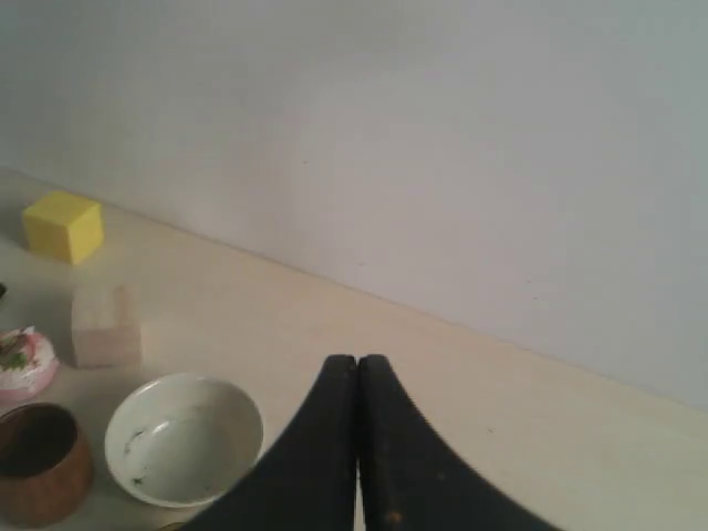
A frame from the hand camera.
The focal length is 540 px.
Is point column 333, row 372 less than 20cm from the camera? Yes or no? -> yes
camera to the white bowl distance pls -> roughly 49.3cm
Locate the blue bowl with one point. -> not in this picture
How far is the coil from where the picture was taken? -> not in view
